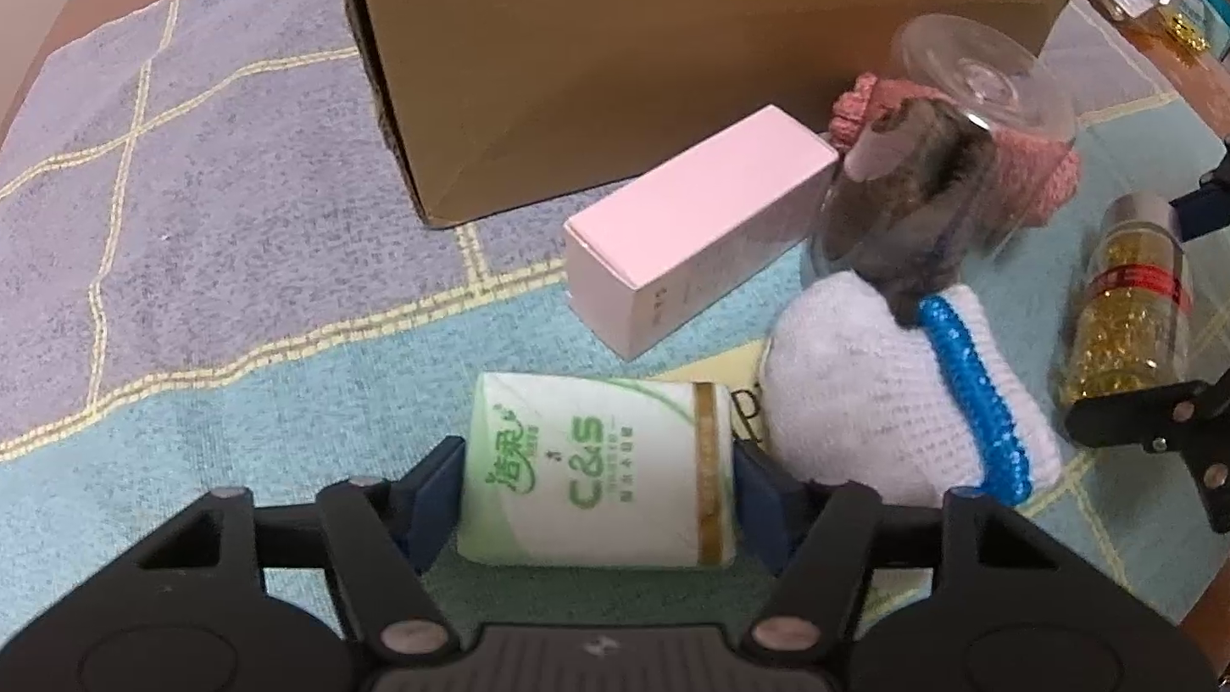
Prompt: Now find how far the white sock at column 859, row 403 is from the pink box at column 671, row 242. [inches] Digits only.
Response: 2.3

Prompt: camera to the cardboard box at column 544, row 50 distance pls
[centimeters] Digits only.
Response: 15.5

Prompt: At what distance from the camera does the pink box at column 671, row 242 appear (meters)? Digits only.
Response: 0.154

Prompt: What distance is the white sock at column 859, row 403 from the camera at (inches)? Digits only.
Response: 5.2

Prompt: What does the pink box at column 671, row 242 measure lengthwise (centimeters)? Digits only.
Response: 8.8

